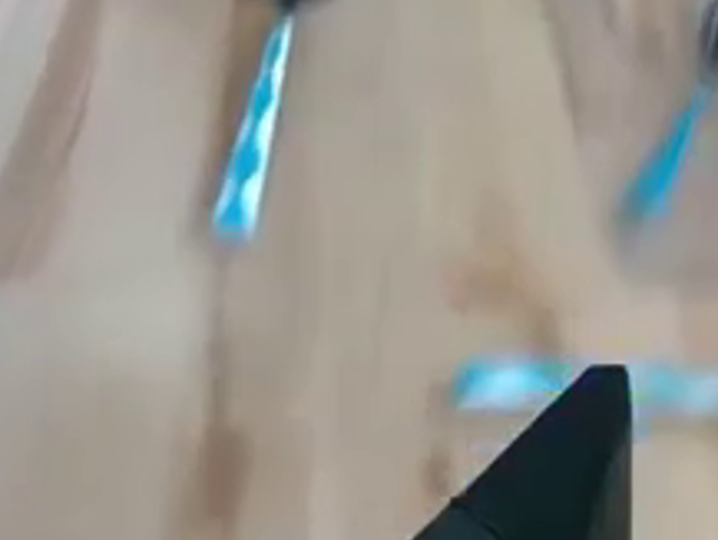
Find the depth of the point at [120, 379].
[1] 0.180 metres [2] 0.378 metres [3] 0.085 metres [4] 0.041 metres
[2]
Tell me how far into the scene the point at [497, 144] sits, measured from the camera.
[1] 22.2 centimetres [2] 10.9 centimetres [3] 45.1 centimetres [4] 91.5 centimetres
[3]
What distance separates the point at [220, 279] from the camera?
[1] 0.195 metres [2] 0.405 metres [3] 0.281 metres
[2]
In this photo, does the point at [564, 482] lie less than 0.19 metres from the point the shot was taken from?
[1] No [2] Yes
[2]
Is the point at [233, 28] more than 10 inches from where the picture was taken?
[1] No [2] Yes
[2]
